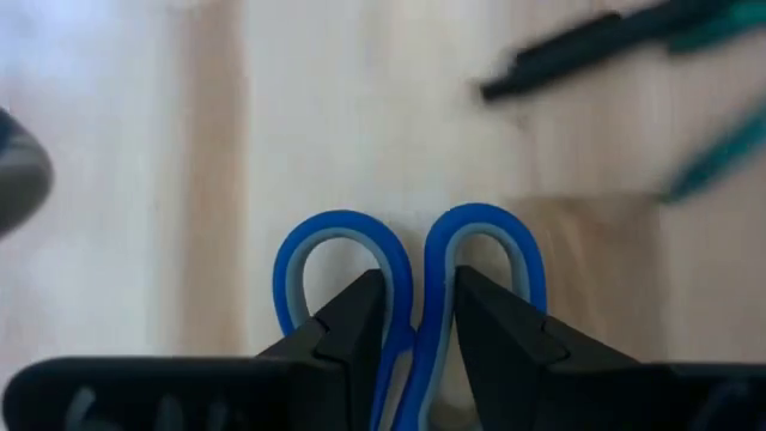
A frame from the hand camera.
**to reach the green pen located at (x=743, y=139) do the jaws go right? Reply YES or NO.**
YES.

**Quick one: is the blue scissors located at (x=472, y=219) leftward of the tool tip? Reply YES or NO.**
NO.

